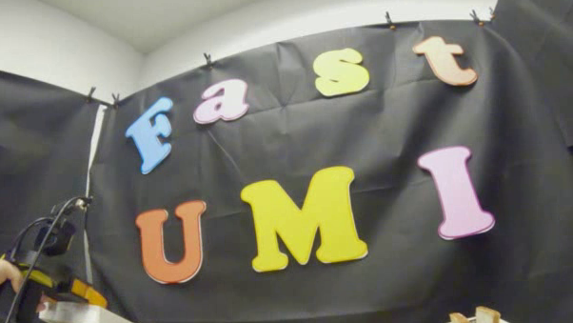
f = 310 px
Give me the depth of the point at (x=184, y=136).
I'd say 47 in.
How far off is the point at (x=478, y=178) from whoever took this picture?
I'd estimate 31 in.
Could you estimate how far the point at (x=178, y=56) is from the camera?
The depth is 77 in.
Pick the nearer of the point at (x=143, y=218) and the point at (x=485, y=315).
That's the point at (x=485, y=315).
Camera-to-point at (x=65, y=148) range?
The camera is 44 in from the point at (x=65, y=148).
